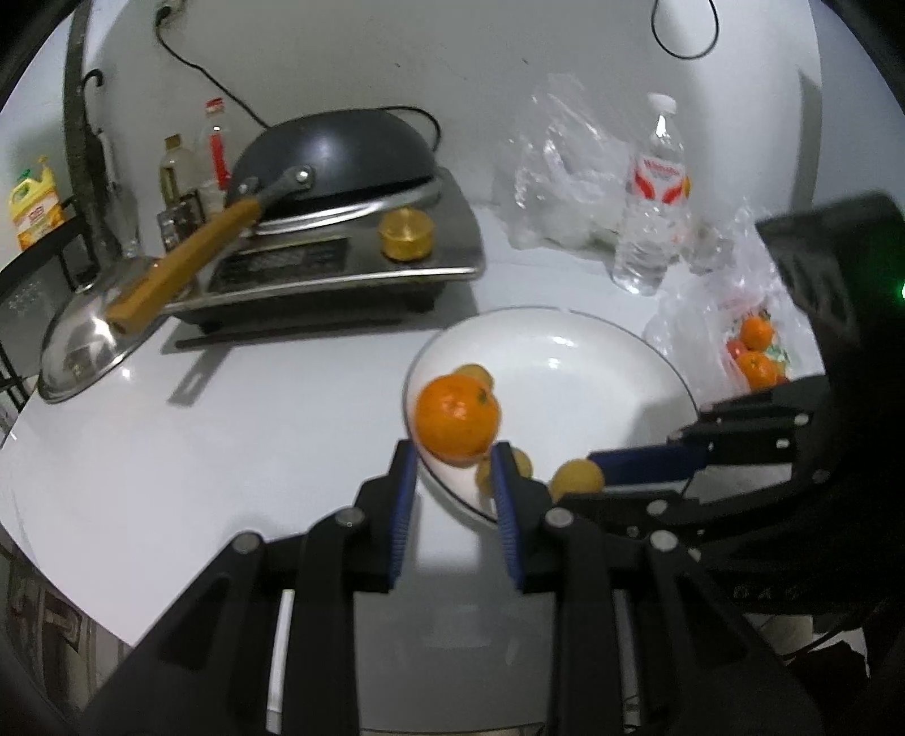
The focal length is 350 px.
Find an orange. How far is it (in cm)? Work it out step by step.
Position in the image: (457, 415)
Edges: (436, 457), (476, 378)
Size in pixels = √((476 - 436)² + (457 - 378)²) = 89 px
Real size ≈ 4.3 cm
Distance = focal length · real size / size in pixels = 350 · 4.3 / 89 = 16.9 cm
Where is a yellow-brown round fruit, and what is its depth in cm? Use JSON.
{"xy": [580, 476], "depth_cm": 13.9}
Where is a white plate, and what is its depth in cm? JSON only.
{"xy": [580, 384], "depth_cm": 22.8}
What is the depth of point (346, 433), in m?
0.207
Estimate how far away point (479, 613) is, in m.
0.125
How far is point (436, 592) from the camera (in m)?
0.134
